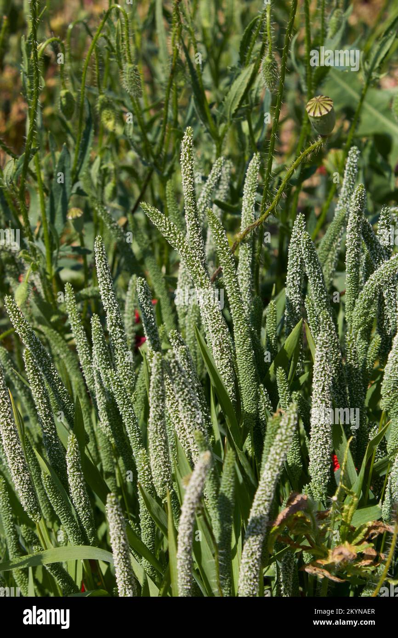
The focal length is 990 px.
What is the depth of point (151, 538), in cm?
40.3
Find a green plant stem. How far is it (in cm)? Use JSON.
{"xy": [84, 78], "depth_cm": 51.8}
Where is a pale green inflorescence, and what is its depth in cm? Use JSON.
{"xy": [238, 322], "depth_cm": 39.8}
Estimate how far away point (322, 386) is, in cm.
37.4
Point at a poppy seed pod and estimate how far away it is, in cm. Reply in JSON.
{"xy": [321, 114], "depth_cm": 44.7}
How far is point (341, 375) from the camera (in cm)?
41.3
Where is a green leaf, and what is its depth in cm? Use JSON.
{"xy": [173, 549], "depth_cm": 35.5}
